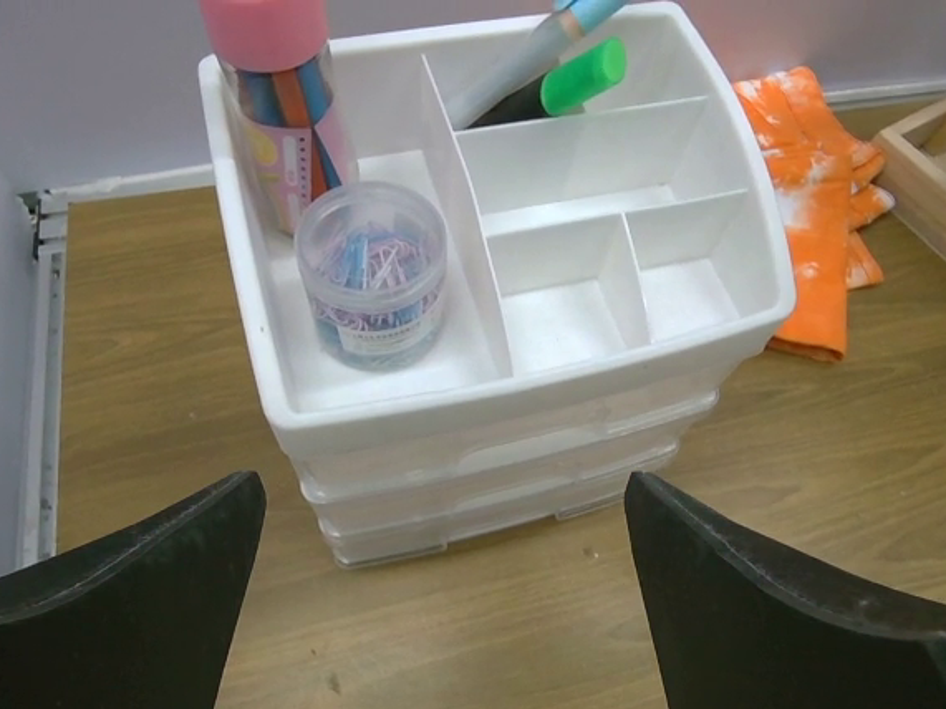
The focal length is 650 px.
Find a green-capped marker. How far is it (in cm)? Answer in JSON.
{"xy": [592, 73], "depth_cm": 26.7}
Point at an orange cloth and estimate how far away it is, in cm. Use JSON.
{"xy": [824, 169], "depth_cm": 57.0}
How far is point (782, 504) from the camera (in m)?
0.490
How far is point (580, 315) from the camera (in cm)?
30.5
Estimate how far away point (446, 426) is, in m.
0.278
